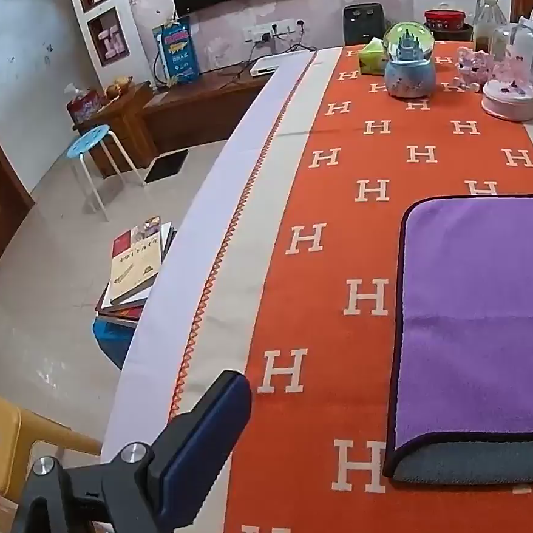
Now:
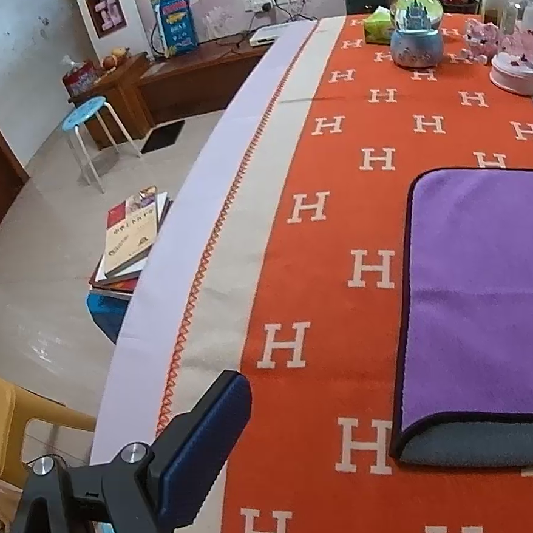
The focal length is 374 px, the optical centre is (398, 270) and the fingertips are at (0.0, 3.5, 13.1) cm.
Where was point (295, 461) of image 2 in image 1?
[293, 480]
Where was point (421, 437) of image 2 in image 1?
[413, 457]
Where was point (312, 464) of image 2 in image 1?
[310, 483]
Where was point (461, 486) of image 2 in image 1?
[453, 504]
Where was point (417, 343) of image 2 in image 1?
[410, 367]
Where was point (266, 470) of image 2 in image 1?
[265, 489]
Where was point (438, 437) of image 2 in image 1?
[430, 456]
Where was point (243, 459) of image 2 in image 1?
[243, 479]
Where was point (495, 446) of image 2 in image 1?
[486, 464]
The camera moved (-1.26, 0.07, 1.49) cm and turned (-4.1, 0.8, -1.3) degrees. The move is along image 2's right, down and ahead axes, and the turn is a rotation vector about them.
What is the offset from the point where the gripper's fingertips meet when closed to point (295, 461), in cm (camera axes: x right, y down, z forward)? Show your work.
In image 1: (293, 480)
Lens distortion: too large to triangulate
Estimated depth ≈ 26.7 cm
Right of the camera ≈ -8.4 cm
Down from the camera ≈ 15.5 cm
From the fingertips = (right, down, depth) − fingertips = (-8.4, 15.5, 26.7) − (0.0, 3.5, 13.1) = (-8.4, 12.0, 13.6) cm
Between the fingers? no
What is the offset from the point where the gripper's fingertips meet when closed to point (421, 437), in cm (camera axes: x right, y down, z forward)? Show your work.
In image 1: (413, 457)
Lens distortion: too large to triangulate
Estimated depth ≈ 25.8 cm
Right of the camera ≈ 1.7 cm
Down from the camera ≈ 12.5 cm
From the fingertips = (right, down, depth) − fingertips = (1.7, 12.5, 25.8) − (0.0, 3.5, 13.1) = (1.7, 9.0, 12.7) cm
Between the fingers? no
